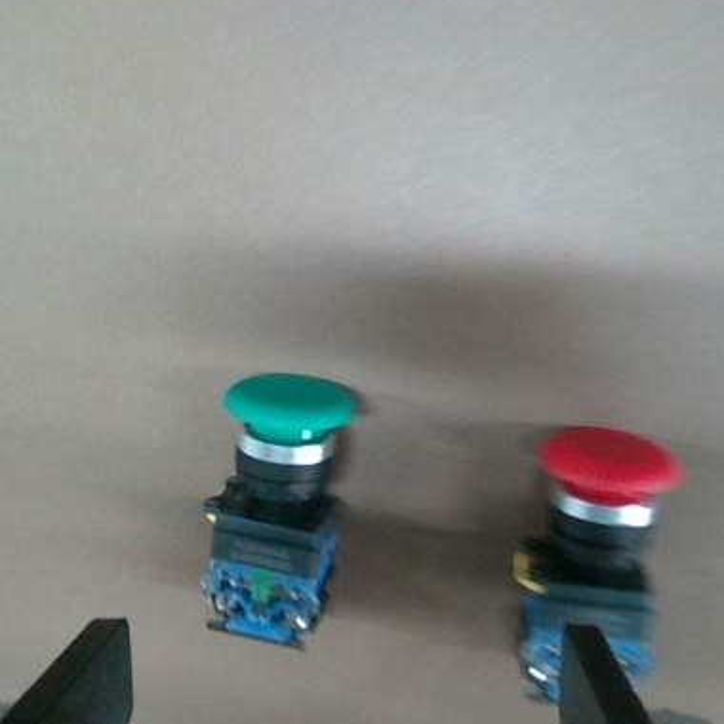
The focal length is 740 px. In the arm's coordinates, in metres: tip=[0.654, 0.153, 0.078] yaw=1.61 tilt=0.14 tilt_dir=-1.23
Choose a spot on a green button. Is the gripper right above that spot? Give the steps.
Green button: at (288, 486)
Spot straight below the gripper: (397, 518)
Error right in the picture ≈ -0.028 m
Error up in the picture ≈ 0.018 m
Picture right, in the arm's axes = (cos(yaw), sin(yaw)) = (cos(1.61), sin(1.61)) = (-0.039, 0.999)
Picture up, in the arm's axes = (-sin(yaw), cos(yaw)) = (-0.999, -0.039)
Move = error right · picture right + error up · picture up = -0.028 · (-0.039, 0.999) + 0.018 · (-0.999, -0.039) = (-0.017, -0.029) m
Goal = tip + move = (0.654, 0.153) + (-0.017, -0.029) = (0.637, 0.124) m
Length of the move = √((-0.017)² + (-0.029)²) = 0.034 m
Lined up (within 0.02 m)? 0.034 ≥ 0.02, so no
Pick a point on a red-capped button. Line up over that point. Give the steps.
Red-capped button: at (601, 507)
Spot straight below the gripper: (397, 518)
Error right in the picture ≈ 0.060 m
Error up in the picture ≈ 0.016 m
Picture right, in the arm's axes = (cos(yaw), sin(yaw)) = (cos(1.61), sin(1.61)) = (-0.039, 0.999)
Picture up, in the arm's axes = (-sin(yaw), cos(yaw)) = (-0.999, -0.039)
Move = error right · picture right + error up · picture up = 0.060 · (-0.039, 0.999) + 0.016 · (-0.999, -0.039) = (-0.018, 0.059) m
Goal = tip + move = (0.654, 0.153) + (-0.018, 0.059) = (0.636, 0.212) m
Length of the move = √((-0.018)² + 0.059²) = 0.062 m
Lined up to begin with (within 0.02 m)? 0.062 ≥ 0.02, so no
